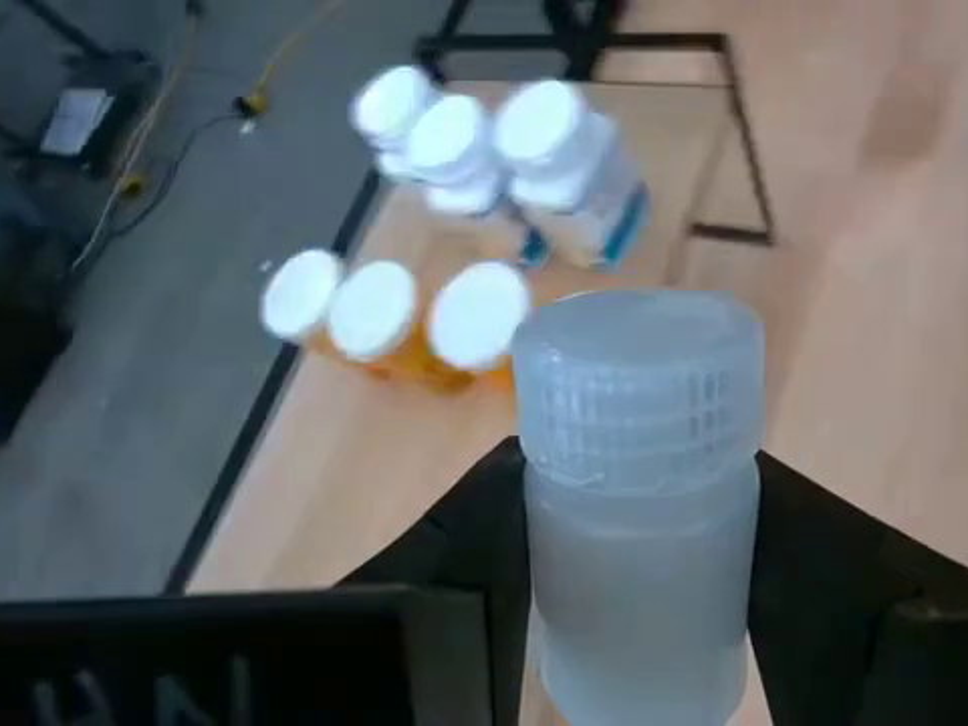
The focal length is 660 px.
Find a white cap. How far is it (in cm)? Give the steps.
Location: (480, 311)
Edges: (451, 365), (505, 263)
Size in the image = sqrt((505 - 451)**2 + (365 - 263)**2) = 115 px
True size ~ 4.5 cm
Depth = focal length * true size / size in the image = 660 * 4.5 / 115 = 25.8 cm
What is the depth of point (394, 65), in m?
2.166
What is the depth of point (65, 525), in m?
1.941
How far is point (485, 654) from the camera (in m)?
0.074
